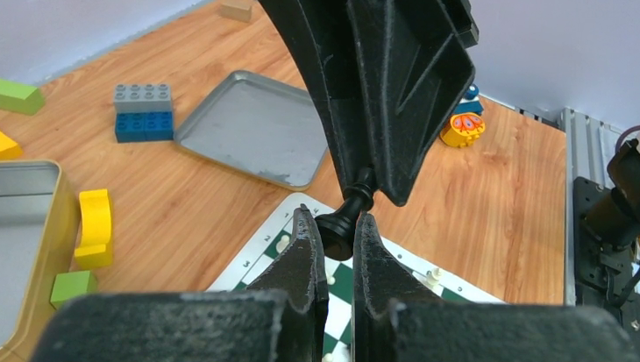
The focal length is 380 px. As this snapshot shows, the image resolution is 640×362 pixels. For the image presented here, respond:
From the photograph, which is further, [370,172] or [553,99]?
[553,99]

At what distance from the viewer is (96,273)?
36.7 centimetres

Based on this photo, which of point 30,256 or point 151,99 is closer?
point 30,256

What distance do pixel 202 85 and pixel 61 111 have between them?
17.7 centimetres

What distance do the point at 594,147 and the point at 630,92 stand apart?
12.7 cm

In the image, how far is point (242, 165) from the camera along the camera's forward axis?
47.8cm

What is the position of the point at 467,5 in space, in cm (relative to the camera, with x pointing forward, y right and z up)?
(17.3, 7.0, 8.3)

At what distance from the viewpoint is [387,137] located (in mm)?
146

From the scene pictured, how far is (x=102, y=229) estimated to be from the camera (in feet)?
1.26

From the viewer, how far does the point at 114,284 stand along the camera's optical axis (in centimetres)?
36.2

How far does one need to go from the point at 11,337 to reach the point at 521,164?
618 millimetres

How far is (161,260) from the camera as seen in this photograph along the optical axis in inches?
15.13

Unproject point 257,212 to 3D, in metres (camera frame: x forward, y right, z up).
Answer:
(0.438, -0.070, -0.036)

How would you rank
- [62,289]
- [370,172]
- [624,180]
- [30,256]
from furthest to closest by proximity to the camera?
[624,180] → [30,256] → [62,289] → [370,172]

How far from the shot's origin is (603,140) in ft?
2.14

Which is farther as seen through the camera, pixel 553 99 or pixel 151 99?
pixel 553 99

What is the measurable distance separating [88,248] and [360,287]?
35.2 centimetres

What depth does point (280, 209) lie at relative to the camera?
1.454ft

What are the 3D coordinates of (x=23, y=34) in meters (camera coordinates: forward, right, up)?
(0.484, -0.363, 0.180)

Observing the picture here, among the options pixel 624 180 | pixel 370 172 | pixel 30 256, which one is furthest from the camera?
pixel 624 180

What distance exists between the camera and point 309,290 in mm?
76

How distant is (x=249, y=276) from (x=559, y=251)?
38.9cm

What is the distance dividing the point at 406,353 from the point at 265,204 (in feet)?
1.37
